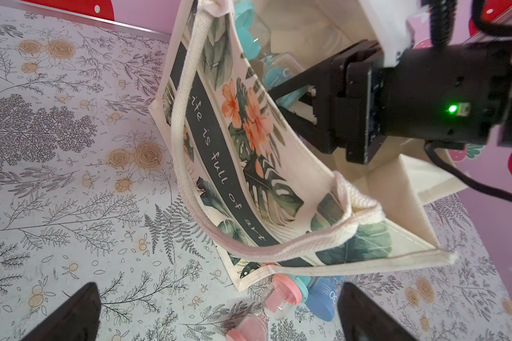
(1) How far are the tips of the gripper jaws from the canvas bag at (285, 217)? Round it.
Solution: 11 centimeters
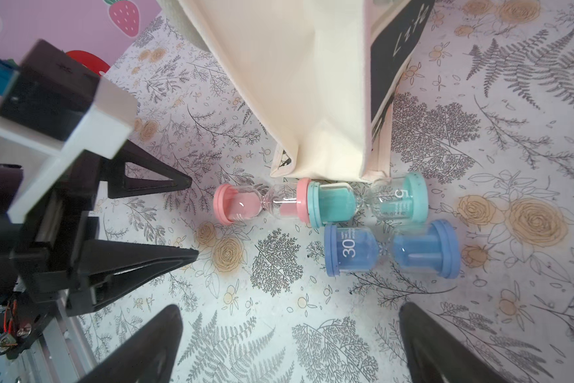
(2) How far are the tips of the gripper jaws from the canvas bag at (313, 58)? Round it.
Solution: 15 centimeters
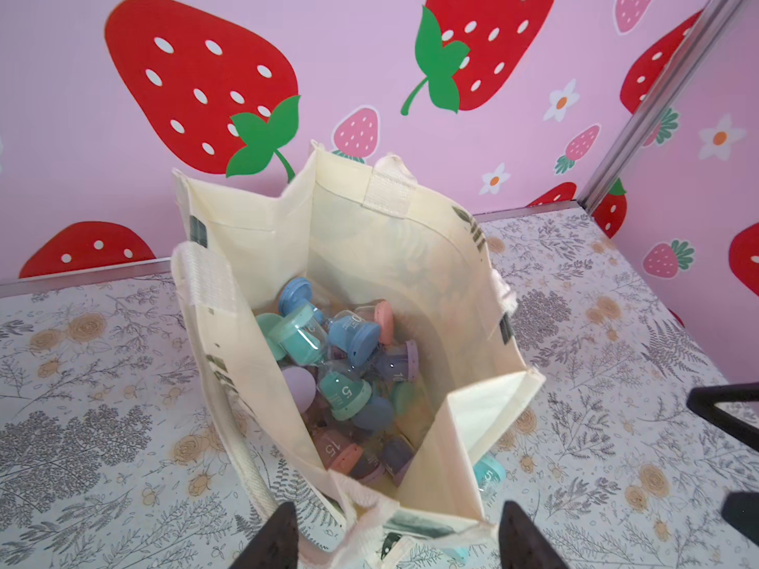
(3) How far are the tips of the gripper jaws from the canvas bag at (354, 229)? Round it.
Solution: 26 centimeters
